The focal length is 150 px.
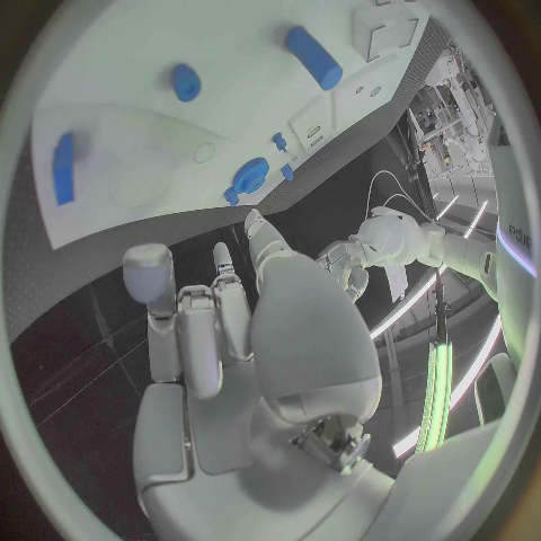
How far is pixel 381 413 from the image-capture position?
5.907 feet

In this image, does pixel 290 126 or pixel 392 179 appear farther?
pixel 392 179

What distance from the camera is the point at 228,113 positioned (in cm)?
8.9

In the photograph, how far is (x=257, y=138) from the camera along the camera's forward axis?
0.155 m

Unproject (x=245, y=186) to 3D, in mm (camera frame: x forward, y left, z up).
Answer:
(213, 30, 100)

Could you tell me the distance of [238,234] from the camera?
1052mm

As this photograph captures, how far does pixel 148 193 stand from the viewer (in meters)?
0.116

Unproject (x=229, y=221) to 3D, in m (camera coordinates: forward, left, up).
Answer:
(0.389, 0.096, 0.103)

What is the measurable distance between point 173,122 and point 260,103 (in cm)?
6.9

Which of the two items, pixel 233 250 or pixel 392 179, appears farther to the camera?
pixel 233 250

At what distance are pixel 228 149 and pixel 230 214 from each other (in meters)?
0.207

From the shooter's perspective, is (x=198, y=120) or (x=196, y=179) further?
(x=196, y=179)

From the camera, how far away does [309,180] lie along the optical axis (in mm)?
494

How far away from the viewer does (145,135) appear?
6.9cm

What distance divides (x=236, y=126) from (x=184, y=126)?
0.043 metres

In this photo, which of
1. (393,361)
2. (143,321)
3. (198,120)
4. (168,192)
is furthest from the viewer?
(393,361)

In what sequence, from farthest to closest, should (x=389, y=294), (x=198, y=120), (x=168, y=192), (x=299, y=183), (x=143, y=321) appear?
(x=389, y=294), (x=143, y=321), (x=299, y=183), (x=168, y=192), (x=198, y=120)

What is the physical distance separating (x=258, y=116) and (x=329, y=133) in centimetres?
18.1

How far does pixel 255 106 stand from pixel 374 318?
4.459ft

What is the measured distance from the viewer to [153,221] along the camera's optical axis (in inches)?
6.33

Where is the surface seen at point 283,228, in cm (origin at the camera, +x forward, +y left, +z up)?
(95.6, -11.5, 21.5)

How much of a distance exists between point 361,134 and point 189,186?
1.471ft

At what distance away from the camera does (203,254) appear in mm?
854
